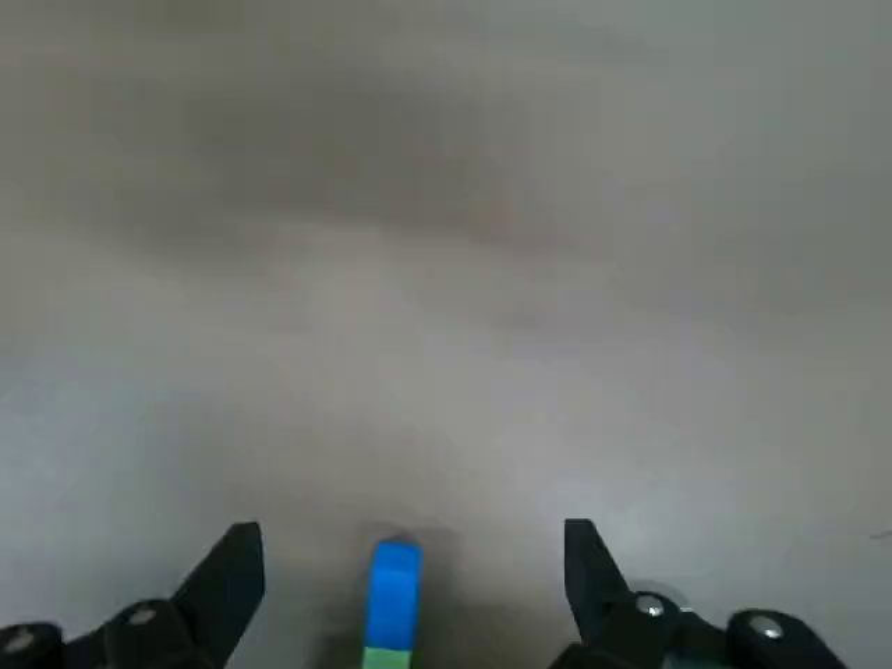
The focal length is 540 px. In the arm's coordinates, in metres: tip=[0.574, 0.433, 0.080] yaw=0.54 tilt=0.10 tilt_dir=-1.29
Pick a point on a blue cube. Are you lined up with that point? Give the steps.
Blue cube: pixel (393, 583)
Where the gripper would land: (432, 430)
Offset right in the picture ≈ -0.014 m
Offset up in the picture ≈ -0.053 m
Picture right, in the arm's axes = (cos(yaw), sin(yaw)) = (cos(0.54), sin(0.54)) = (0.858, 0.514)
Picture up, in the arm's axes = (-sin(yaw), cos(yaw)) = (-0.514, 0.858)
Move = offset right · picture right + offset up · picture up = -0.014 · (0.858, 0.514) + (-0.053) · (-0.514, 0.858) = (0.015, -0.053) m
Goal = tip + move = (0.574, 0.433) + (0.015, -0.053) = (0.589, 0.380) m
Length of the move = √(0.015² + (-0.053)²) = 0.055 m
Lined up (within 0.02 m)? 0.055 ≥ 0.02, so no
